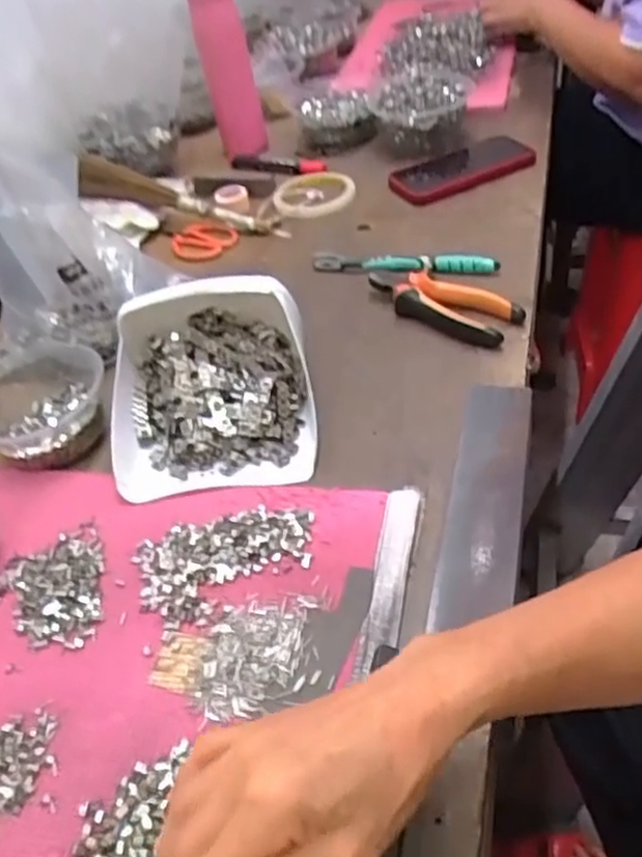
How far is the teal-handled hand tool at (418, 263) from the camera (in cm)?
72.4
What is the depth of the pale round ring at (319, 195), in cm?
89.2
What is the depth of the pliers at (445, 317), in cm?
67.5
